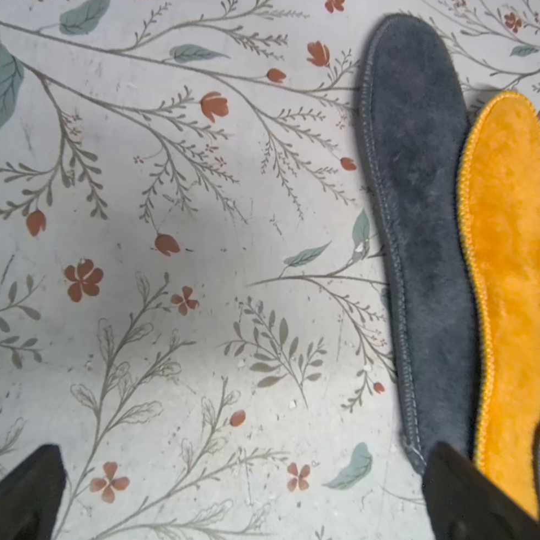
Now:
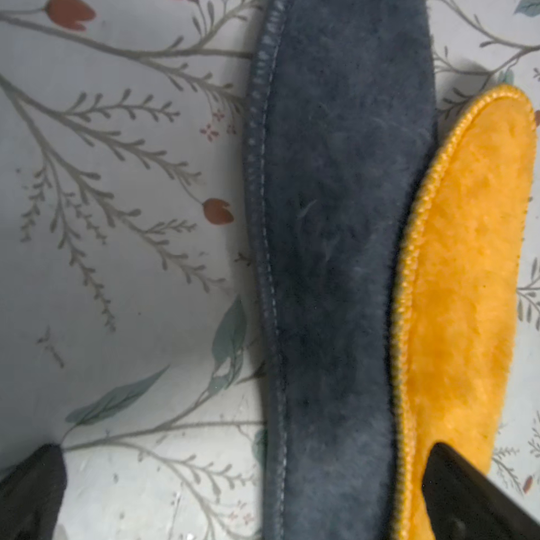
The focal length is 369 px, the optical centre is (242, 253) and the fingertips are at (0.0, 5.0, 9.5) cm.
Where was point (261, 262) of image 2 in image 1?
[376, 186]
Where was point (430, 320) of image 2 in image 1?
[483, 220]
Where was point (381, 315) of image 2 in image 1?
[451, 219]
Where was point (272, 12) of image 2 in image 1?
[367, 66]
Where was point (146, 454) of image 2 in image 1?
[323, 288]
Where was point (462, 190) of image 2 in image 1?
[491, 148]
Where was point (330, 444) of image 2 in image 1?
[430, 290]
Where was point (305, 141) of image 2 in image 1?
[393, 123]
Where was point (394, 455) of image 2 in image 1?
[474, 307]
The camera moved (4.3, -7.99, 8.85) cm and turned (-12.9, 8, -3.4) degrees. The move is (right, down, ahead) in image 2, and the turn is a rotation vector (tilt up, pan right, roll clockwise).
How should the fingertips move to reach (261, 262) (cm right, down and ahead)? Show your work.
Match in image 1: (376, 186)
Lens distortion: small
Corrected for the turn = (376, 186) rotated by (12.9, -8, 3.4) degrees = (333, 107)
Parallax in y = 107 - 262 = -155 px
Pixels from centre = 107 - 253 = -146 px
Depth = (focal length * move down - pixels from centre * move ahead) / parallax = (369 * (-7.99) - (-146) * 8.85) / (-155) = (-2948.31 - (-1292.1)) / (-155) = -1656.21 / (-155) = 10.7 cm
Right of the camera = (x - centre x) * depth / focal length = (261 - 242) * 10.7 / 369 = 0.6 cm
Down from the camera = (y - centre y) * depth / focal length = (262 - 253) * 10.7 / 369 = 0.3 cm
Offset = (right, down, depth) - fingertips = (0.6, 0.3, 10.7) - (0.0, 5.0, 9.5) = (0.6, -4.7, 1.2) cm
If I closed now, would that point be between the fingertips? no
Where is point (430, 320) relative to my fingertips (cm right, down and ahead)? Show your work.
Match in image 1: (483, 220)
Lens distortion: small
Corrected for the turn = (483, 220) rotated by (12.9, -8, 3.4) degrees = (427, 152)
Parallax in y = 152 - 320 = -168 px
Pixels from centre = 152 - 253 = -101 px
Depth = (focal length * move down - pixels from centre * move ahead) / parallax = (369 * (-7.99) - (-101) * 8.85) / (-168) = (-2948.31 - (-893.85)) / (-168) = -2054.46 / (-168) = 12.2 cm
Right of the camera = (x - centre x) * depth / focal length = (430 - 242) * 12.2 / 369 = 6.2 cm
Down from the camera = (y - centre y) * depth / focal length = (320 - 253) * 12.2 / 369 = 2.2 cm
Offset = (right, down, depth) - fingertips = (6.2, 2.2, 12.2) - (0.0, 5.0, 9.5) = (6.2, -2.8, 2.7) cm
If I closed now, would that point be between the fingertips? no
